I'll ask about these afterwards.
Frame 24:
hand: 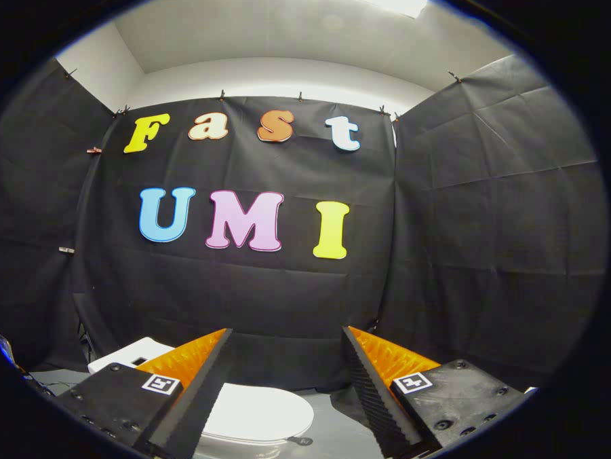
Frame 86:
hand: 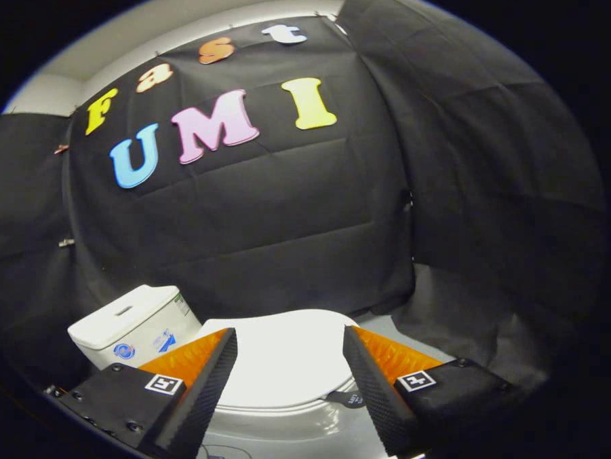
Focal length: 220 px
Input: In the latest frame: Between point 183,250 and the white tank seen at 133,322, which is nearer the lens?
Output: white tank seen at 133,322
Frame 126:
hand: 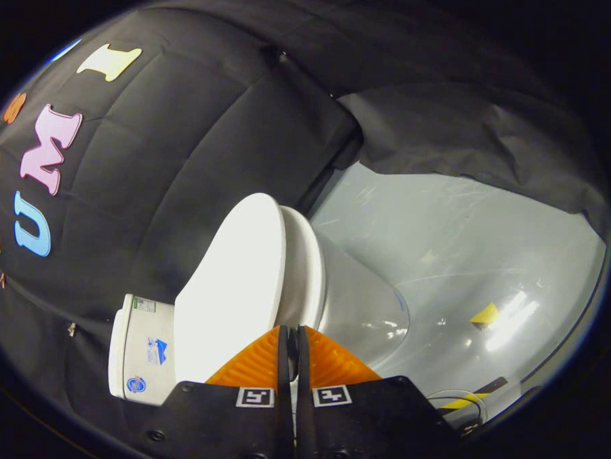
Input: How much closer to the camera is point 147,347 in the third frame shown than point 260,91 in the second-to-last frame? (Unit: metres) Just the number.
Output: 0.433
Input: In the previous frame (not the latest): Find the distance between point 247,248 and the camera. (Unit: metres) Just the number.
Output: 0.944
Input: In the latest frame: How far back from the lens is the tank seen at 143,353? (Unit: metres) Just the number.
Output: 0.322
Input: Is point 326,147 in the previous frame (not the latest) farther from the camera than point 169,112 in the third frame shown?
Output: Yes.
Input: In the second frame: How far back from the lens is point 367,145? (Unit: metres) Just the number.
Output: 0.868
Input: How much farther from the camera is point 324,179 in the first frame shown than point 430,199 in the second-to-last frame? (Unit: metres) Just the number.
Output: 0.306
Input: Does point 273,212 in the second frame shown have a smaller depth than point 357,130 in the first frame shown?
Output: Yes.
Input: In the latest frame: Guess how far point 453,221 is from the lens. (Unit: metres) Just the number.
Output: 0.593
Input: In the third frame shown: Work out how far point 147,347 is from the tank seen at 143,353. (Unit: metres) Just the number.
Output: 0.026
